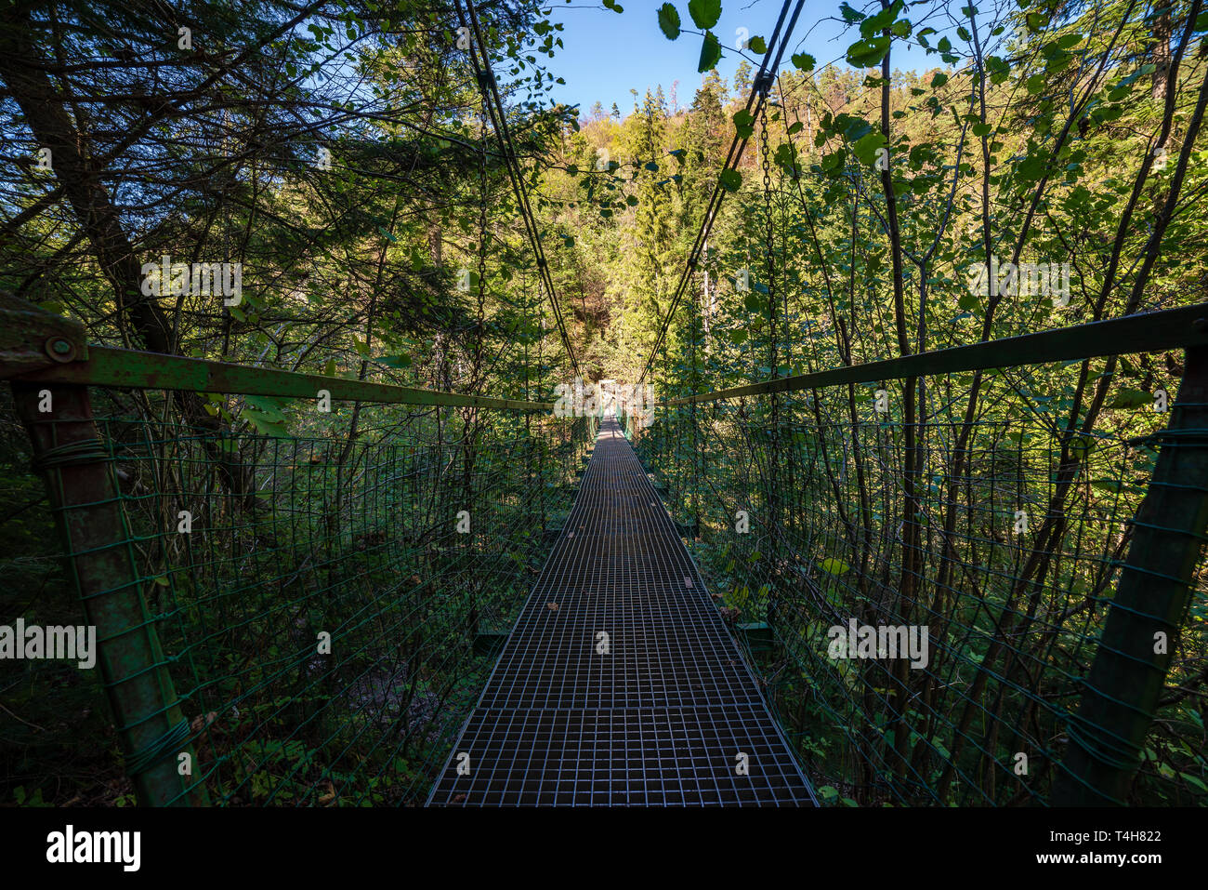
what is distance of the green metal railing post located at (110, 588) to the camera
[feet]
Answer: 3.5 ft
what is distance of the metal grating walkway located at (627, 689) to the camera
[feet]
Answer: 7.7 ft
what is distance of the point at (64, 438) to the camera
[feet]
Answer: 3.4 ft
